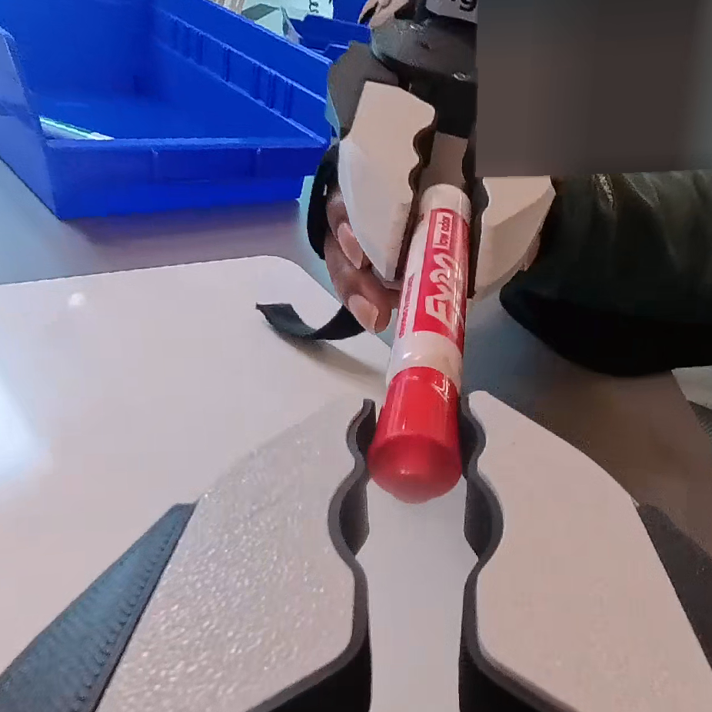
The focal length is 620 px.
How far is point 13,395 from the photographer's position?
0.29m

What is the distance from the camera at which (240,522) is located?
3.57 inches

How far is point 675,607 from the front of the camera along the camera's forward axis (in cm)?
7.0

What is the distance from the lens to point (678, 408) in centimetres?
37.2

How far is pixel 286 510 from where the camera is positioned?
93mm

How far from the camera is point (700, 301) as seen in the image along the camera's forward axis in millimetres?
406

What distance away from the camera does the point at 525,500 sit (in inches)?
3.59
